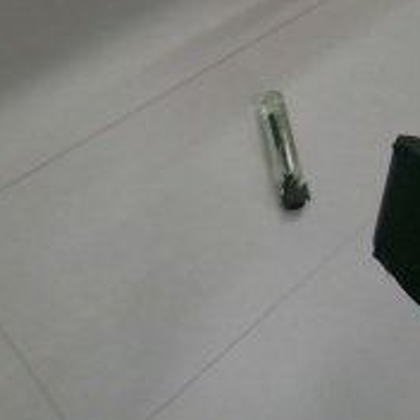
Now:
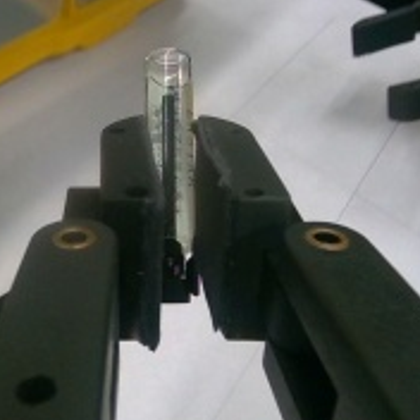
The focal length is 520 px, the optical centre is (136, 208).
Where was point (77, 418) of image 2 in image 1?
on the gripper
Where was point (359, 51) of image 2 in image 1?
out of view
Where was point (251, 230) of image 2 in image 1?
on the gripper
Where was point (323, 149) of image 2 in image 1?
out of view
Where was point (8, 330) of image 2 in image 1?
on the gripper
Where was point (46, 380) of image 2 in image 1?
on the gripper
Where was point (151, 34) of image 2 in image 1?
out of view
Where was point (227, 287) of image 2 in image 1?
on the gripper
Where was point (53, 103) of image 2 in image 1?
out of view
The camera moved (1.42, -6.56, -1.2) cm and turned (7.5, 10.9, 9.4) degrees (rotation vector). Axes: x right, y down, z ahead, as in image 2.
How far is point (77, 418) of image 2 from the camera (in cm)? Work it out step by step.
In image 1: it moves with the camera, so can't triangulate
Depth ~ 5.0 cm
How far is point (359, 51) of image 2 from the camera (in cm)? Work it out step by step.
In image 1: out of view, so can't triangulate
Depth ~ 36.1 cm
